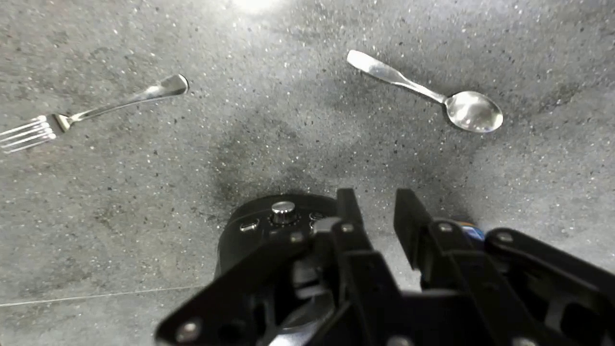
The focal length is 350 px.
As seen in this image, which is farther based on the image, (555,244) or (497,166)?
(555,244)

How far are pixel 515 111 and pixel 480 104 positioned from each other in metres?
0.04

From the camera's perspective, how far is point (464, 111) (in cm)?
37.4

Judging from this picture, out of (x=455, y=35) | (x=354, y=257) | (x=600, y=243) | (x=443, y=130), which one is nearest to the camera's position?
(x=354, y=257)

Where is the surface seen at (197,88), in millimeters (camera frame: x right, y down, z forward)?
(-115, -87, 360)

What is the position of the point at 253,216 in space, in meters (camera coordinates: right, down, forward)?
(-0.058, 0.044, 0.365)

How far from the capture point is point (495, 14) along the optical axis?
13.35 inches

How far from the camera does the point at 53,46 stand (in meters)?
0.34

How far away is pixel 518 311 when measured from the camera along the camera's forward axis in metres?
0.08

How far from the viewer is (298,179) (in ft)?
1.33

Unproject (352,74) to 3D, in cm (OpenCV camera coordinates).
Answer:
(4.3, -10.1, 35.9)

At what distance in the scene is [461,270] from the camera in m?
0.10

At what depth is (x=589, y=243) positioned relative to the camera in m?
0.45

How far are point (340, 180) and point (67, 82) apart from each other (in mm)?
301

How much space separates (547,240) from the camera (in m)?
0.45

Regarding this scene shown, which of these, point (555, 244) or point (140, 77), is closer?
point (140, 77)

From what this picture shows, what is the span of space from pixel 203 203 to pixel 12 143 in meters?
0.21

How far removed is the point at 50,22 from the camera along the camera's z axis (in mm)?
330

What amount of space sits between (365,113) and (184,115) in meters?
0.19

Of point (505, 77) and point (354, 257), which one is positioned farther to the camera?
point (505, 77)

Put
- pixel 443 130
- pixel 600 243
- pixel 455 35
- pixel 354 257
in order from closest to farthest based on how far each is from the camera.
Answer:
pixel 354 257 < pixel 455 35 < pixel 443 130 < pixel 600 243

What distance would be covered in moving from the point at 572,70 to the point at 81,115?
1.664ft

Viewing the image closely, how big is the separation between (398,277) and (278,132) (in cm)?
25.2
